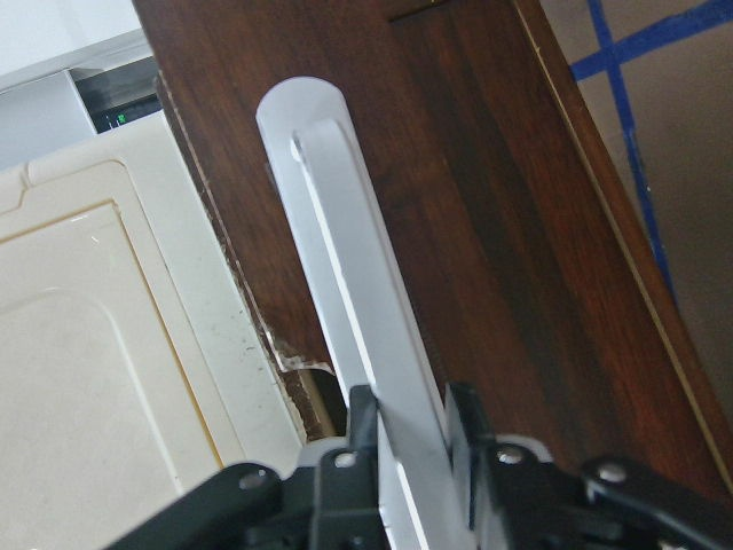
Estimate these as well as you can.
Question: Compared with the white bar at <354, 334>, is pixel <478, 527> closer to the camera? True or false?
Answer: True.

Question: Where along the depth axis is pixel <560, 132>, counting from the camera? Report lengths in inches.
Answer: 11.2 in.

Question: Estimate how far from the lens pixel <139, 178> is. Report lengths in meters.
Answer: 0.268 m.

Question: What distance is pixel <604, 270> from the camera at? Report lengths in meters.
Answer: 0.282 m.

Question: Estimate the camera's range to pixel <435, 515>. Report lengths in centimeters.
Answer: 14.7 cm.

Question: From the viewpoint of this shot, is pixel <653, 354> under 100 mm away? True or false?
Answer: False.

